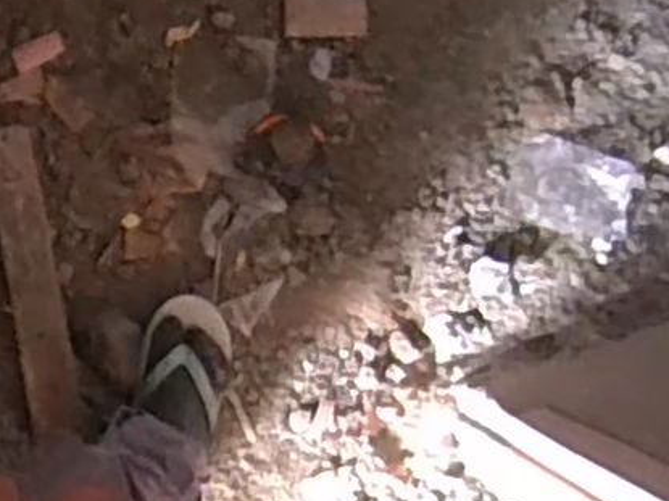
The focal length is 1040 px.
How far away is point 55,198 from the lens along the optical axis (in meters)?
1.09

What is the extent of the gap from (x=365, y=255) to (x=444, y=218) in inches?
3.89

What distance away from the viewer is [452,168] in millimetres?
1195

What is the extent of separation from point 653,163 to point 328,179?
368 mm

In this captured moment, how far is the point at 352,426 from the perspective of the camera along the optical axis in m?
1.18

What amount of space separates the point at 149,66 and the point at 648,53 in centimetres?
57.4

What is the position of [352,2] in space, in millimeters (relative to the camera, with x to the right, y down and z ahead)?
(20, -280, 1169)

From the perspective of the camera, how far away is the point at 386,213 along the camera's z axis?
1.17m

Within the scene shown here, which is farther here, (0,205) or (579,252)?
(579,252)

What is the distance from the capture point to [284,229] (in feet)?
3.77

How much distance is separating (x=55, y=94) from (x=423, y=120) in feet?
1.35

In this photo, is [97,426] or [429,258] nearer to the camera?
[97,426]

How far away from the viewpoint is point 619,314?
1.20 meters

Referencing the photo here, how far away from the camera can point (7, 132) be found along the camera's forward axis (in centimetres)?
103.8

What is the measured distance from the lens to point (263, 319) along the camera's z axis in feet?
3.81

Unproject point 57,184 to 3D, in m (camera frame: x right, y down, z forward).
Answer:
(-0.295, -0.070, 1.087)

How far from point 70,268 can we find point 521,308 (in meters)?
0.50

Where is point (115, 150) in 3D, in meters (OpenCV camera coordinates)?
(-0.237, -0.108, 1.108)

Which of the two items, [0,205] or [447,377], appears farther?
[447,377]

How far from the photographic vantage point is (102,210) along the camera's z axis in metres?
1.10
